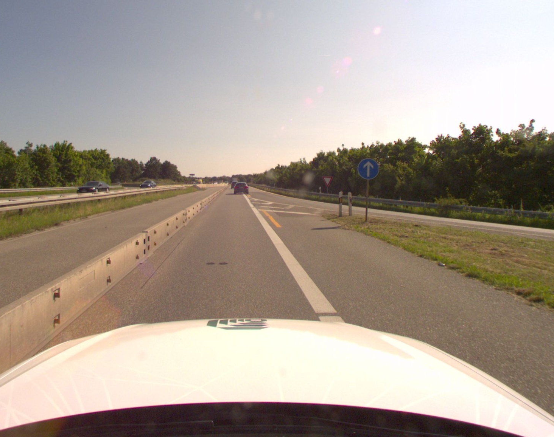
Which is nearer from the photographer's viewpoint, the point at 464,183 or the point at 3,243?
the point at 3,243

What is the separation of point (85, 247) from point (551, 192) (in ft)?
97.1

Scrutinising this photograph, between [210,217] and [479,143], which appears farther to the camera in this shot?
[479,143]

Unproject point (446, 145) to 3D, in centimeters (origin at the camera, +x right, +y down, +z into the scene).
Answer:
(1323, -584, 3074)

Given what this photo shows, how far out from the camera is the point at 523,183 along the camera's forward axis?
81.3 feet

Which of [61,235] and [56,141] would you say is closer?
[61,235]

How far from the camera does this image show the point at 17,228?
10.2m

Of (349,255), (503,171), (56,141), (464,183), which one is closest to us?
(349,255)

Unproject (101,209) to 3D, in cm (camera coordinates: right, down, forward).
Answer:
(-884, -42, 1743)

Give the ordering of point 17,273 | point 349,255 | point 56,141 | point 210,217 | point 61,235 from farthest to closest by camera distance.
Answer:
1. point 56,141
2. point 210,217
3. point 61,235
4. point 349,255
5. point 17,273

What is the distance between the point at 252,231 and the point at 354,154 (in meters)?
36.7

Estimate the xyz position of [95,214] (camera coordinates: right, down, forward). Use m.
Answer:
(-8.54, -0.15, 16.29)

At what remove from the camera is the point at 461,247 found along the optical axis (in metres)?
9.04

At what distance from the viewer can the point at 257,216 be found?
15.8 meters

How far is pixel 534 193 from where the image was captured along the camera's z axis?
2449 cm

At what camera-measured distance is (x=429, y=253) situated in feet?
25.5

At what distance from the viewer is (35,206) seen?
13497 mm

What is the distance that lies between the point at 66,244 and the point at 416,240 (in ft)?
28.2

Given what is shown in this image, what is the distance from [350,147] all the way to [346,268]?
42.1m

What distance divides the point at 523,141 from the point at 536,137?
203 centimetres

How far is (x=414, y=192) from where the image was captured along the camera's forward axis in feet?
102

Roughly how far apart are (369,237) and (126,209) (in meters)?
14.5

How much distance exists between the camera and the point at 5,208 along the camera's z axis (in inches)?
439
